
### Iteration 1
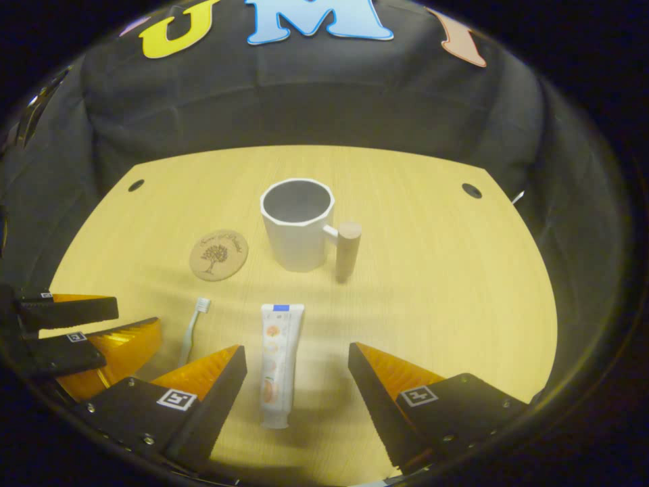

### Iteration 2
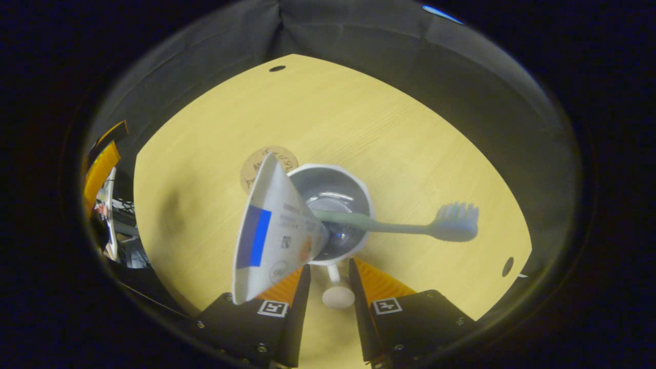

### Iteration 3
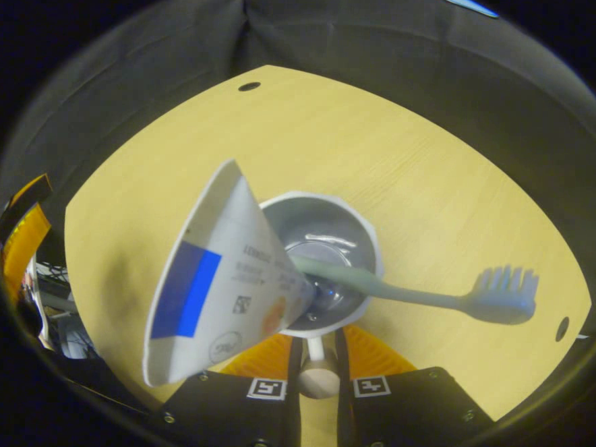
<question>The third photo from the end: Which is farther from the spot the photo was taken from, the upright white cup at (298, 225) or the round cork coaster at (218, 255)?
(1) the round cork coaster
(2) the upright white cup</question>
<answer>(1)</answer>
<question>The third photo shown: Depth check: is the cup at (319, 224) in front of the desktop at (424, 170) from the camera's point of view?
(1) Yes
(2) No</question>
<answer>(1)</answer>
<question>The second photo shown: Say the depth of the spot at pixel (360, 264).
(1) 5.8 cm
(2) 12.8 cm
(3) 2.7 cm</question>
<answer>(2)</answer>
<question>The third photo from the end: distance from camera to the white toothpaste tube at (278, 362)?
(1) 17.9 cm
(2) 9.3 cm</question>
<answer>(1)</answer>
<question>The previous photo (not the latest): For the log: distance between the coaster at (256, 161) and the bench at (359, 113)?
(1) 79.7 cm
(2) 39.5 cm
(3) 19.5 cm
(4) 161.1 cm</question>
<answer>(3)</answer>
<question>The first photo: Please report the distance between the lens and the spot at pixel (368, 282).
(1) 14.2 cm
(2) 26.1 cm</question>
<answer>(2)</answer>
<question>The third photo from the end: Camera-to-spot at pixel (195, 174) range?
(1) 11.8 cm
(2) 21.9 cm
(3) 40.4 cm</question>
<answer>(3)</answer>
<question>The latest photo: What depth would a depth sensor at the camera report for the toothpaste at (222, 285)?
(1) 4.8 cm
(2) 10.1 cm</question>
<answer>(1)</answer>
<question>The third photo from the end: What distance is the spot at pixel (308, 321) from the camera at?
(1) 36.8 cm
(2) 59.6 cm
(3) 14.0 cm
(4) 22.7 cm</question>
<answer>(4)</answer>
